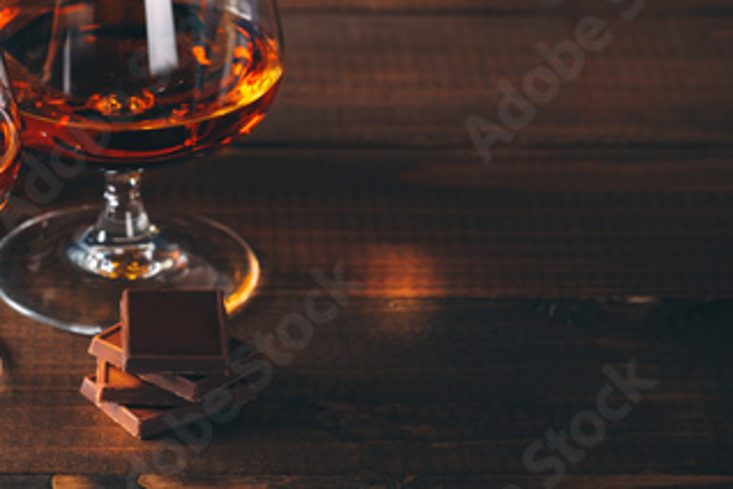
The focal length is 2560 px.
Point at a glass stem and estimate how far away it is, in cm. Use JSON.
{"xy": [123, 236], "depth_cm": 72.7}
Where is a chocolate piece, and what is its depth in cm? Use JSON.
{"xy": [167, 416], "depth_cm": 64.6}
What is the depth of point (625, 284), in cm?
70.8
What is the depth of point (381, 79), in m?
0.813
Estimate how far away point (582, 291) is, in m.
0.706
